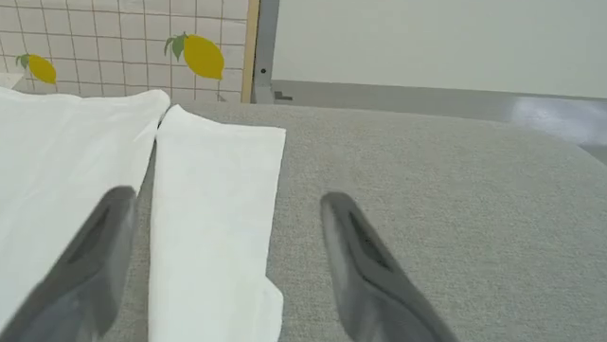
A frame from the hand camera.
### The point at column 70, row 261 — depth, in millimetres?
74 millimetres

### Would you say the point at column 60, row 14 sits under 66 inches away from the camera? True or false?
true

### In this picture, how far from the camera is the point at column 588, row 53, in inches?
48.0 inches

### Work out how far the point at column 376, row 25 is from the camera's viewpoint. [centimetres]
110.0 centimetres

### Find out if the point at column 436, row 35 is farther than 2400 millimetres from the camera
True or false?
false

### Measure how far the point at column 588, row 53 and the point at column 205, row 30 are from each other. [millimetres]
911 millimetres

